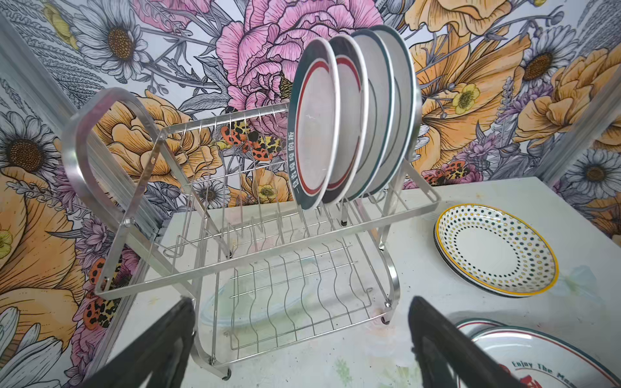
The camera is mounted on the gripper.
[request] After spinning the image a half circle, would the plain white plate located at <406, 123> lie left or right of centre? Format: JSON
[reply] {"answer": "left"}
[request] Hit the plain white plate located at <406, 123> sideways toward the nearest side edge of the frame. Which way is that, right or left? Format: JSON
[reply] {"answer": "right"}
